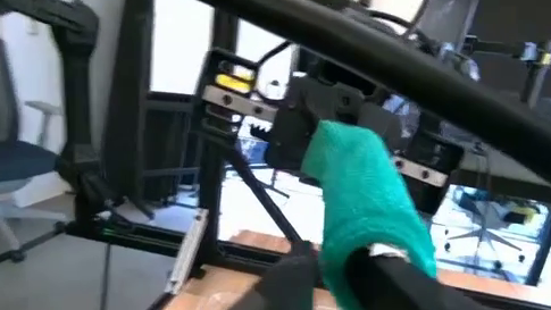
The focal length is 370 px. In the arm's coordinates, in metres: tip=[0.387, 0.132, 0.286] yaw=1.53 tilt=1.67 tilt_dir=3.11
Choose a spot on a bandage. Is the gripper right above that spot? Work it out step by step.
Bandage: at (375, 209)
Going straight down, the gripper lands at: (337, 279)
Offset right in the picture ≈ 0.006 m
Offset up in the picture ≈ -0.001 m
Picture right, in the arm's axes = (cos(yaw), sin(yaw)) = (cos(1.53), sin(1.53)) = (0.041, 0.999)
Picture up, in the arm's axes = (-sin(yaw), cos(yaw)) = (-0.999, 0.041)
Move = offset right × picture right + offset up × picture up = 0.006 × (0.041, 0.999) + (-0.001) × (-0.999, 0.041) = (0.001, 0.006) m
New position = tip + move = (0.387, 0.132) + (0.001, 0.006) = (0.388, 0.138) m
Distance to move = √(0.001² + 0.006²) = 0.006 m
Lined up (within 0.02 m)? 0.006 < 0.02, so yes
